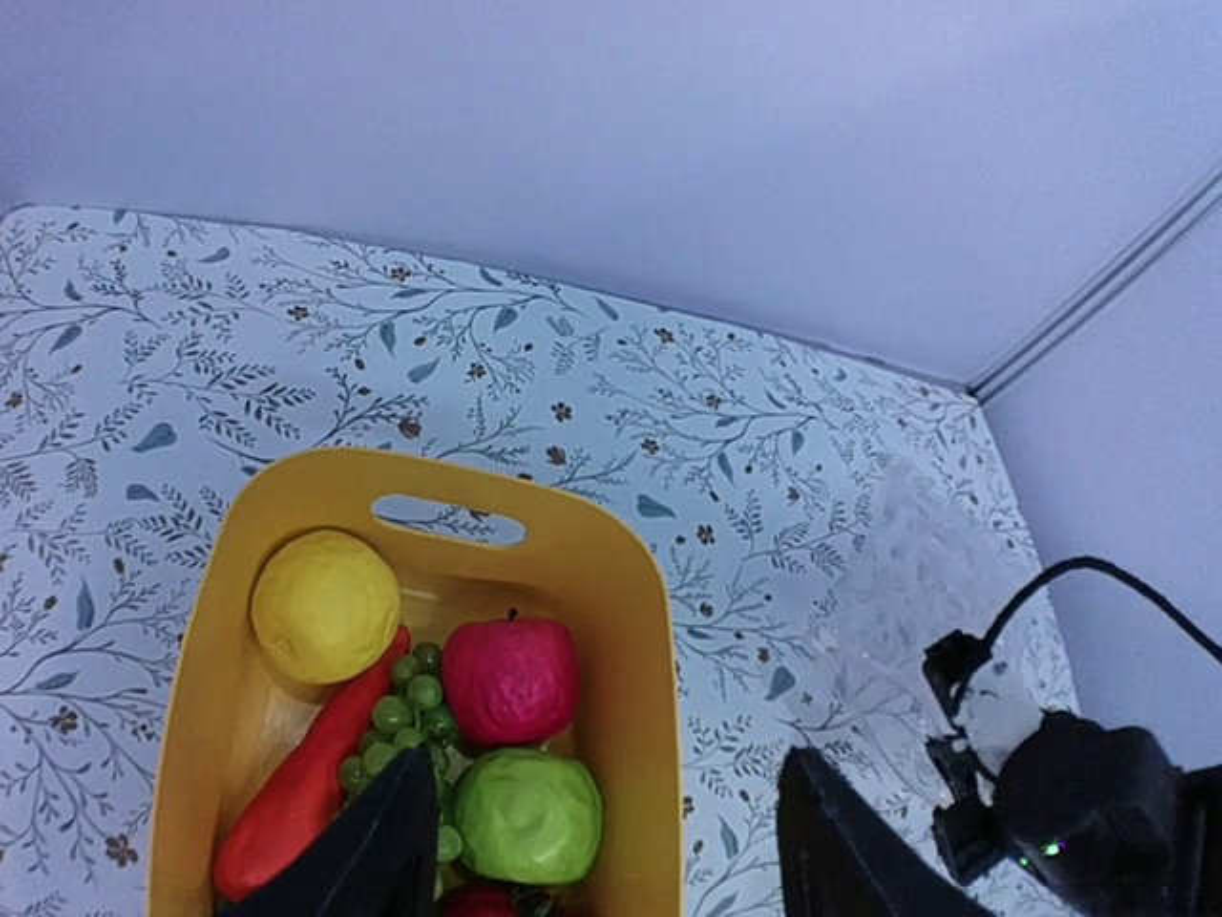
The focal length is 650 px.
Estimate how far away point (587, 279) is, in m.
0.581
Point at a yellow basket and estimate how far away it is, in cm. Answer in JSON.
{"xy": [640, 650], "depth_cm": 30.9}
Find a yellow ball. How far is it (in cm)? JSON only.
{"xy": [325, 606], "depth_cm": 27.8}
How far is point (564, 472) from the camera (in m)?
0.462
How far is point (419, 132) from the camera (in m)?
0.425
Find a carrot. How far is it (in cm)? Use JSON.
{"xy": [306, 784], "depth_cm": 26.1}
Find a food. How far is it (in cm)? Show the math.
Position in the image: (510, 679)
Opposite edges: (445, 687), (579, 676)
Apparent size = √((579 − 445)² + (687 − 676)²) = 134 px
Physical size ≈ 6.8 cm
Distance from the camera = focal length × physical size / apparent size = 650 × 6.8 / 134 = 33.0 cm
